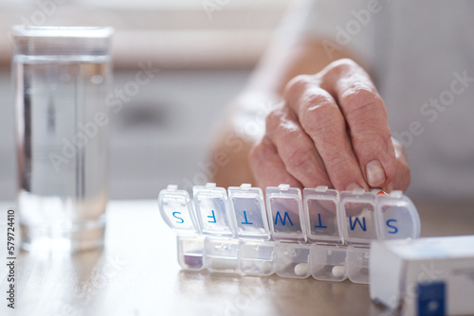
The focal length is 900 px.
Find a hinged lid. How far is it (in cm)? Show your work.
Pixel: (285, 213)
Opposite edges: (279, 185), (292, 240)
Apparent size = sqrt((292 - 279)^2 + (240 - 185)^2) = 57 px
Actual size: about 3.2 cm
Depth = focal length * actual size / apparent size = 900 * 3.2 / 57 = 50.5 cm
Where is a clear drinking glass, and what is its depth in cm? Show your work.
Pixel: (61, 133)
Opposite edges: (61, 27), (63, 247)
Apparent size = sqrt((63 - 61)^2 + (247 - 27)^2) = 220 px
Actual size: about 14.7 cm
Depth = focal length * actual size / apparent size = 900 * 14.7 / 220 = 60.1 cm
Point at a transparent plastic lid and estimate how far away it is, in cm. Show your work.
Pixel: (322, 215)
Opposite edges: (317, 187), (328, 241)
Apparent size = sqrt((328 - 317)^2 + (241 - 187)^2) = 55 px
Actual size: about 3.1 cm
Depth = focal length * actual size / apparent size = 900 * 3.1 / 55 = 50.7 cm
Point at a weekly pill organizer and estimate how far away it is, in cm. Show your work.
Pixel: (283, 229)
Opposite edges: (164, 219), (418, 231)
Apparent size = sqrt((418 - 164)^2 + (231 - 219)^2) = 254 px
Actual size: about 14.7 cm
Depth = focal length * actual size / apparent size = 900 * 14.7 / 254 = 52.1 cm
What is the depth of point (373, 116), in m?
0.536
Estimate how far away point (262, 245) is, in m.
0.524
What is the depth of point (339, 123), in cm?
54.2
